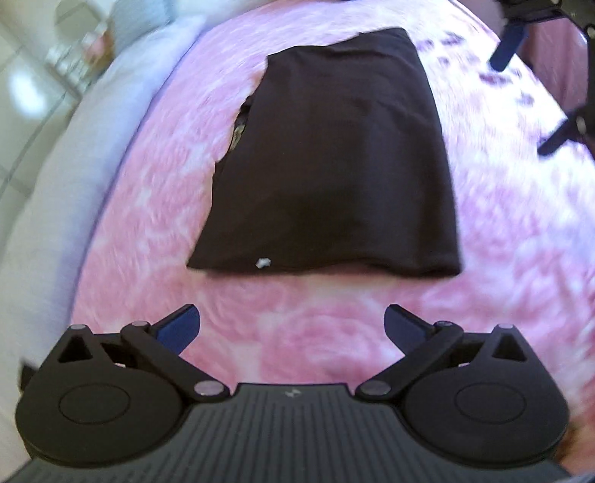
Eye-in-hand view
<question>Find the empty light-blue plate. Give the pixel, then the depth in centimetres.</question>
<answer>Not in this picture</answer>
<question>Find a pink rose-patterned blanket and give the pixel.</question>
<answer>(154, 209)</answer>
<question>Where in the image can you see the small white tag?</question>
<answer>(263, 263)</answer>
